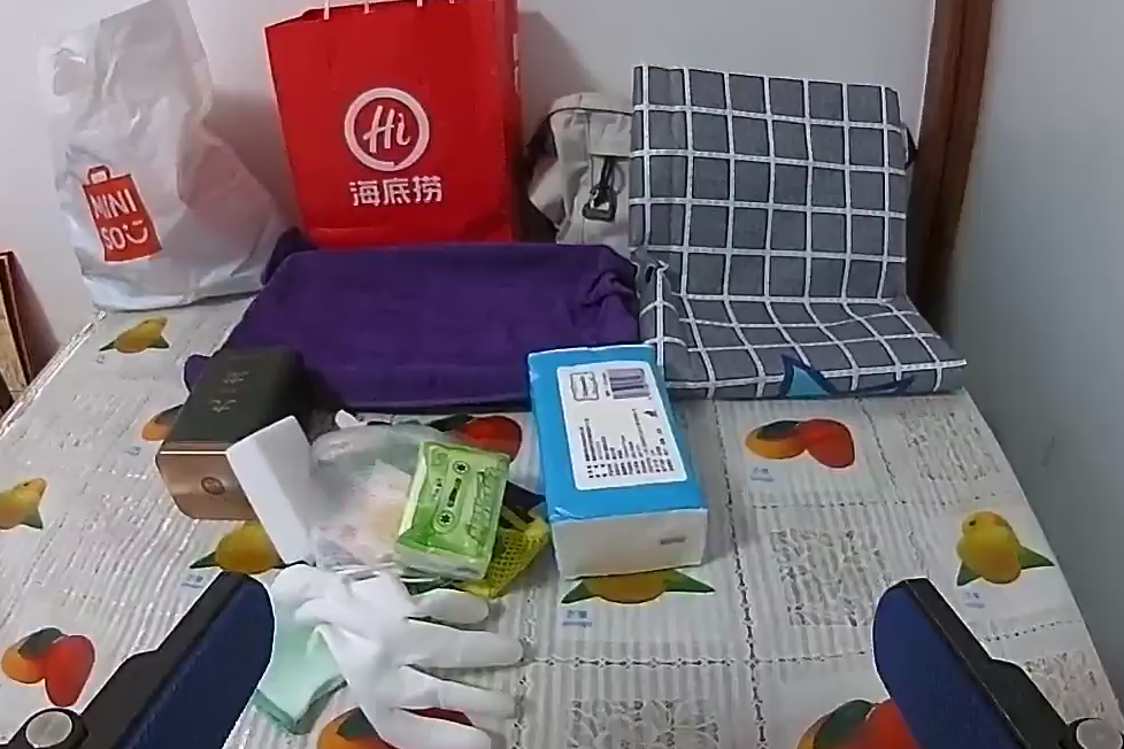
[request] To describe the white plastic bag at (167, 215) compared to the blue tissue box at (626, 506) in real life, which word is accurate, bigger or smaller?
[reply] bigger
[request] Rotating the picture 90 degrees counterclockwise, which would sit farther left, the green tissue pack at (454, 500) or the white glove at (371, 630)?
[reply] the green tissue pack
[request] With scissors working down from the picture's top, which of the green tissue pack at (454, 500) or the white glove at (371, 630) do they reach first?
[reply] the green tissue pack
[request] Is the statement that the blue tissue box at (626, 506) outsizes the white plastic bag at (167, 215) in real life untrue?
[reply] yes
